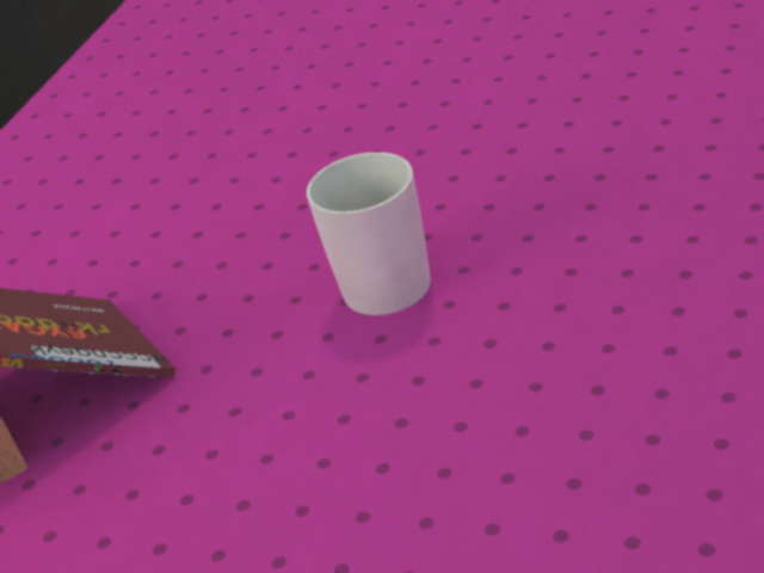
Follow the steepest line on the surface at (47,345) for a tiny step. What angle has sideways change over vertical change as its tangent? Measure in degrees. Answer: 52
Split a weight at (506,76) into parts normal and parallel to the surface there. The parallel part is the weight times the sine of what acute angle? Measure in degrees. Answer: 0
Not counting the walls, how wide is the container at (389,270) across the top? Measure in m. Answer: 0.055
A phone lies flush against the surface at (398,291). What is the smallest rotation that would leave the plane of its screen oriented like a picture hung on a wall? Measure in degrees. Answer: 4
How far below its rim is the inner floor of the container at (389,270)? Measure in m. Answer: 0.069
